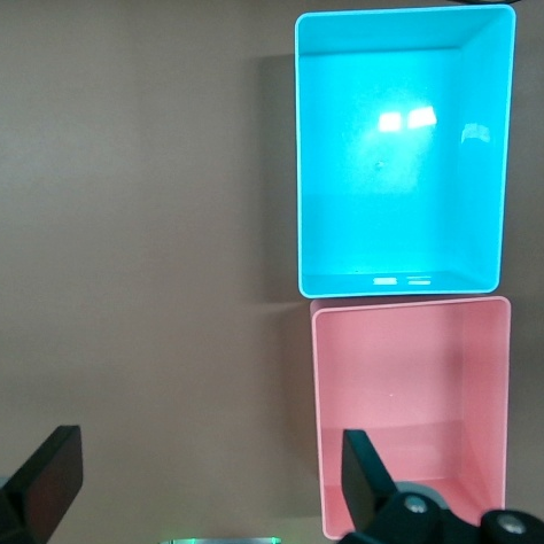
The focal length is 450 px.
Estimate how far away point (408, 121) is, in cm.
59.3
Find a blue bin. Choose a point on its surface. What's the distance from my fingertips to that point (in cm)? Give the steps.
Where the fingertips would meet: at (215, 438), depth ≈ 16.4 cm
Blue bin: at (403, 149), depth ≈ 59.9 cm
Forward = object depth − fingertip depth = 59.9 − 16.4 = 43.5 cm
Right of the fingertips ≈ 22.5 cm
Down from the fingertips ≈ -23.2 cm
Distance = √(forward² + right² + down²) = √(43.5² + 22.5² + (-23.2)²) = 54.2 cm
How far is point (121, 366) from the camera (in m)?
0.655
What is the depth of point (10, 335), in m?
0.651
